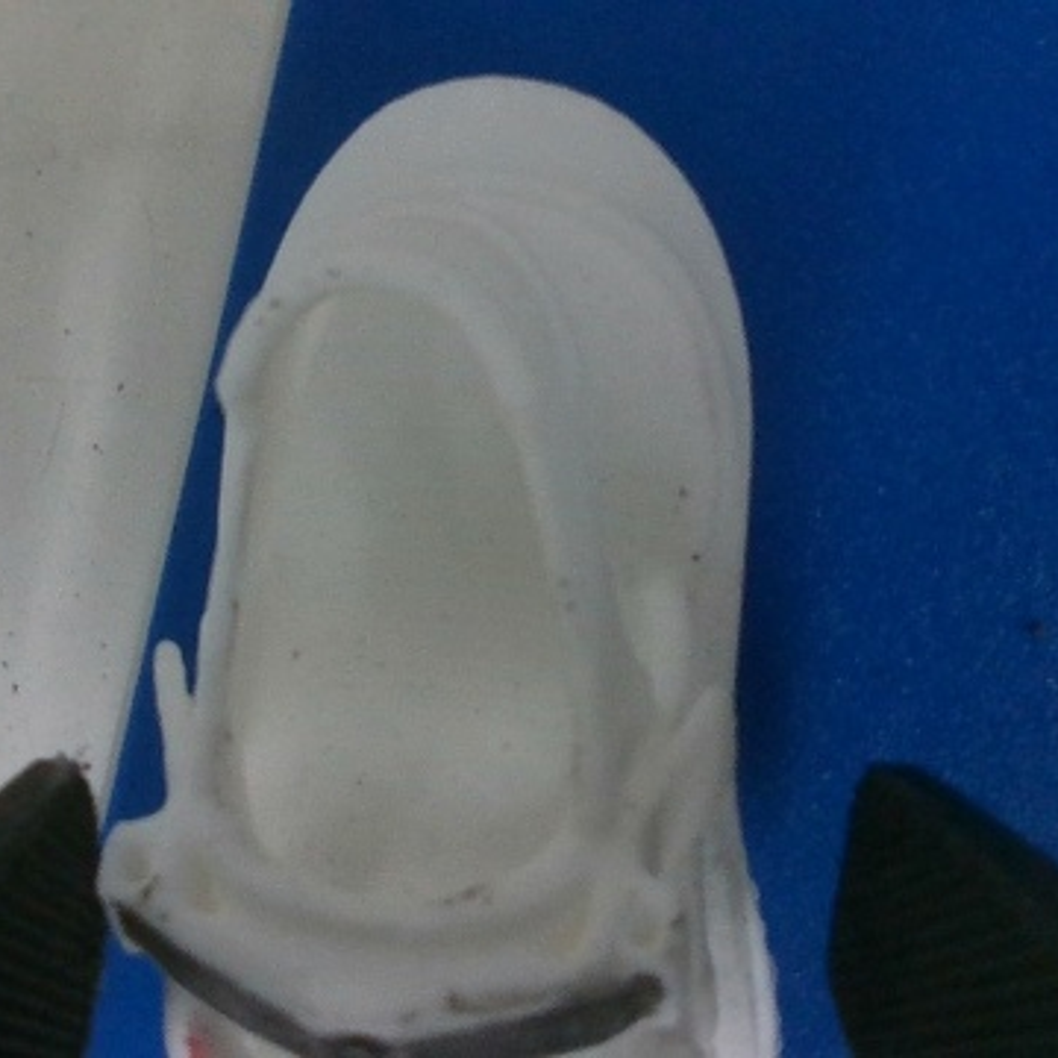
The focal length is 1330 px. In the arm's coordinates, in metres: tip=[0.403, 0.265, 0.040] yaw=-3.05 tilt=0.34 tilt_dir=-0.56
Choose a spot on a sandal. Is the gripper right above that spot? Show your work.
Sandal: pixel (459, 589)
Where the gripper would land: (487, 828)
Error right in the picture ≈ -0.004 m
Error up in the picture ≈ 0.022 m
Picture right, in the arm's axes = (cos(yaw), sin(yaw)) = (cos(-3.05), sin(-3.05)) = (-0.996, -0.091)
Picture up, in the arm's axes = (-sin(yaw), cos(yaw)) = (0.091, -0.996)
Move = error right × picture right + error up × picture up = -0.004 × (-0.996, -0.091) + 0.022 × (0.091, -0.996) = (0.006, -0.022) m
Target = tip + move = (0.403, 0.265) + (0.006, -0.022) = (0.409, 0.243) m
Distance to move = √(0.006² + (-0.022)²) = 0.023 m
Lined up (within 0.02 m)? 0.023 ≥ 0.02, so no
